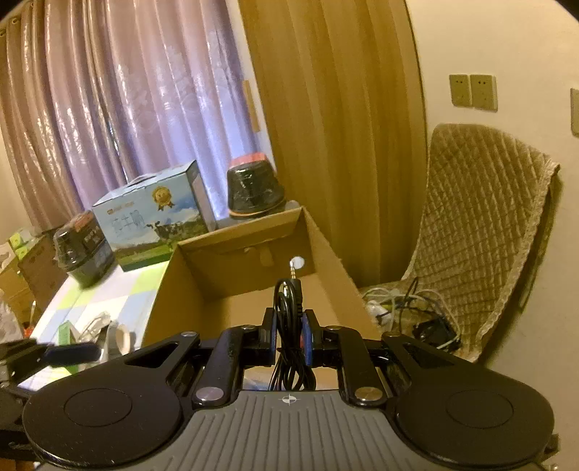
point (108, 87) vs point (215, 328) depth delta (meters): 0.680
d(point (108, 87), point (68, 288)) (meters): 1.219
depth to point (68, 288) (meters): 0.627
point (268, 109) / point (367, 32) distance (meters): 0.385
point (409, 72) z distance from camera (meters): 0.637
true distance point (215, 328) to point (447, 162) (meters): 0.691
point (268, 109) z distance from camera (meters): 0.654
